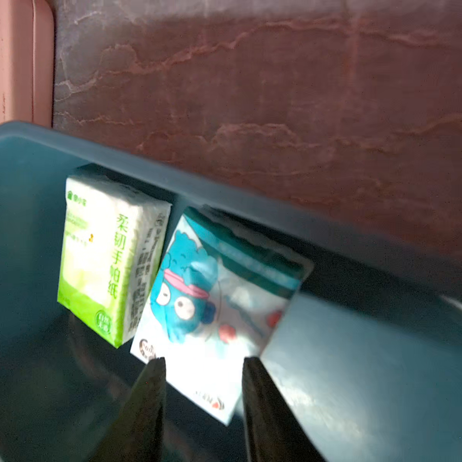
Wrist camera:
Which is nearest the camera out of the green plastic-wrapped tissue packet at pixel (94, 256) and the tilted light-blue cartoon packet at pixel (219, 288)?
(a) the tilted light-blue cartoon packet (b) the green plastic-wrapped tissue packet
a
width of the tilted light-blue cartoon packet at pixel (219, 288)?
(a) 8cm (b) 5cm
b
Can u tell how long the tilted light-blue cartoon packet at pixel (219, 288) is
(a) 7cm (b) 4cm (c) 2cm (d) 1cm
a
